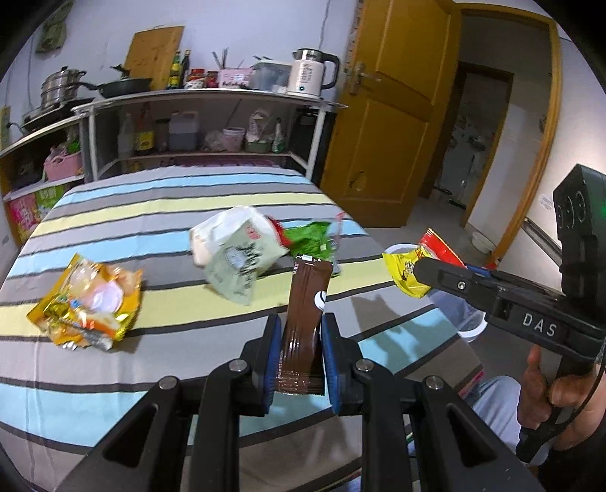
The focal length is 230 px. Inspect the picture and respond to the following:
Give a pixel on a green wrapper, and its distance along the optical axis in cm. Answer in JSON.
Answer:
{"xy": [309, 240], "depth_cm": 25.9}

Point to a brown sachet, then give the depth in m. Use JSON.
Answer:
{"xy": [307, 288], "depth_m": 0.136}

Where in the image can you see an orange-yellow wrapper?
(91, 299)

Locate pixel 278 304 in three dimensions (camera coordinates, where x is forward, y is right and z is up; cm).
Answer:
(21.7, -2.0, -4.2)

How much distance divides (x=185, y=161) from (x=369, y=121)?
3.253 feet

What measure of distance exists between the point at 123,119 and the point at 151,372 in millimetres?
1257

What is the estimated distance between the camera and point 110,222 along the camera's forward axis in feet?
0.851

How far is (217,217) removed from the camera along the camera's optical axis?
25.0 centimetres

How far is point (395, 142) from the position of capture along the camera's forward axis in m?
1.165

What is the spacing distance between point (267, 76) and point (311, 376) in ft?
3.975

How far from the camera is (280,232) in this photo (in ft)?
0.867

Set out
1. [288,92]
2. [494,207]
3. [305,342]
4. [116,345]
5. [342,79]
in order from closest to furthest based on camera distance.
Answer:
1. [305,342]
2. [116,345]
3. [288,92]
4. [342,79]
5. [494,207]

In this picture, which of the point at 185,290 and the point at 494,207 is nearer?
the point at 185,290

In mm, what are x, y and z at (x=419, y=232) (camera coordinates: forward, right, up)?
(1689, 963, 222)

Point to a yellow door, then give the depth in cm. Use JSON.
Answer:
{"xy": [394, 125], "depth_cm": 108.2}

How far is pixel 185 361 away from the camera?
15.0 cm

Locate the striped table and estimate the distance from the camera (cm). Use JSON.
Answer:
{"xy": [152, 212], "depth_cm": 29.8}

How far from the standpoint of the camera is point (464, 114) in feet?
6.925

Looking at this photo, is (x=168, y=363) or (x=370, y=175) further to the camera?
(x=370, y=175)

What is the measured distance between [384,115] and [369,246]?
1091 mm

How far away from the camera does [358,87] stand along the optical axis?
0.879 metres

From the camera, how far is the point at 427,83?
0.936 meters
